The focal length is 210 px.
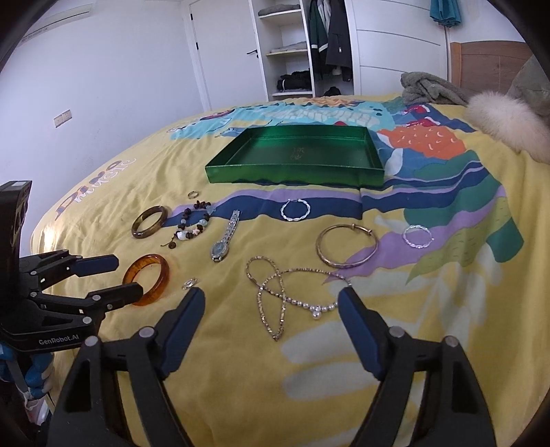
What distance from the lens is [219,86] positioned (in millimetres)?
2050

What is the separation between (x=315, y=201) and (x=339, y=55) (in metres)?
1.507

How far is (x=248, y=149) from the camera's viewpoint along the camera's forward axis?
18.16 inches

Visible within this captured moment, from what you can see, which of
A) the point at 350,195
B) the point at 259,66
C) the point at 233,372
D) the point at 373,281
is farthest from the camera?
the point at 259,66

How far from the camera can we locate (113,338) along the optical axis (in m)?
0.170

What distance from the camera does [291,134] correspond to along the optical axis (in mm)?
480

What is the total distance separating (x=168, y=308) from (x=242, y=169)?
0.240 meters

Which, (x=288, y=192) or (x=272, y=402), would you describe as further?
(x=288, y=192)

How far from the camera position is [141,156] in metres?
0.649

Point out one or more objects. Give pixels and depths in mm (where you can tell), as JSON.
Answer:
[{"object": "gold bangle", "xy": [347, 246]}, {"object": "looped pearl-and-chain necklace", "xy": [275, 299]}, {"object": "green tray", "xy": [295, 176], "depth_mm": 321}]

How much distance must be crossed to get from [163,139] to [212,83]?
1917 mm

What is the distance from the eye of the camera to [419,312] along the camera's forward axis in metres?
0.141

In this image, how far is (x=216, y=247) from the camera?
0.830 feet

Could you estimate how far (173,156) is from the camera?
533 mm

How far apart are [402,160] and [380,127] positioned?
221 mm

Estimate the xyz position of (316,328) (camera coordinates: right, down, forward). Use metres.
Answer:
(0.037, 0.079, 0.158)

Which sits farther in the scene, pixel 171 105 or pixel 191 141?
pixel 171 105

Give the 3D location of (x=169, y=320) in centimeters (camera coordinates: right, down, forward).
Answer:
(-4.4, 3.8, 7.7)
